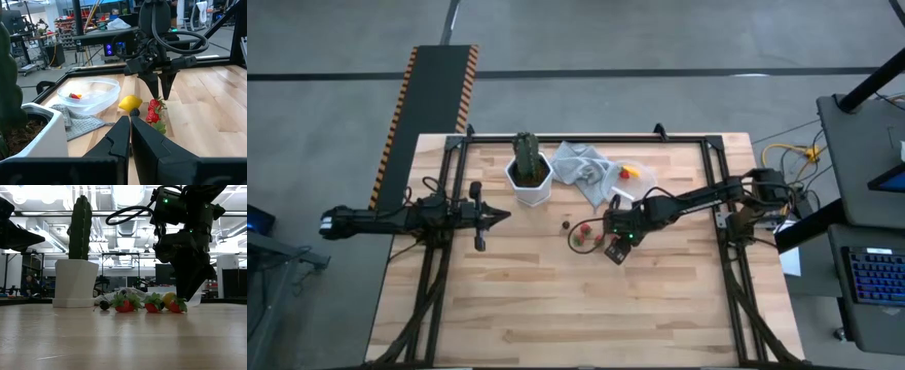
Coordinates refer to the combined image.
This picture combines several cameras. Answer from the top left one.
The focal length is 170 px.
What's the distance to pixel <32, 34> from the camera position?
~399.2 centimeters
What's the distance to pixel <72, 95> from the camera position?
~47.5 centimeters
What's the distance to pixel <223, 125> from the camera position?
~37.1 centimeters
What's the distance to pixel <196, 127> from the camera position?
~37.0 centimeters
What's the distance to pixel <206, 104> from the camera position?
~45.4 centimeters
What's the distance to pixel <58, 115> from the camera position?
~19.4 centimeters
